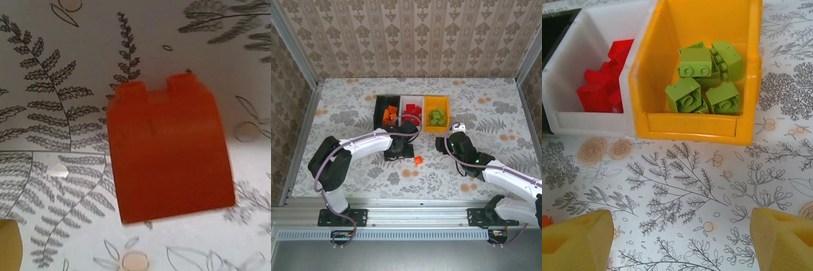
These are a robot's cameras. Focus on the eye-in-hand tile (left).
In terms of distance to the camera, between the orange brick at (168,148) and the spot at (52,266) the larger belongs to the spot at (52,266).
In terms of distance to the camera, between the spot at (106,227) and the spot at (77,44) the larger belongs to the spot at (106,227).
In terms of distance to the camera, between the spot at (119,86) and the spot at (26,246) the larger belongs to the spot at (26,246).
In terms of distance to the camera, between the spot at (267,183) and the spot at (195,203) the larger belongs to the spot at (267,183).
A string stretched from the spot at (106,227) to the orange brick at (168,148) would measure 5.4 centimetres.
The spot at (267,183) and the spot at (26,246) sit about 9.4 centimetres from each other.
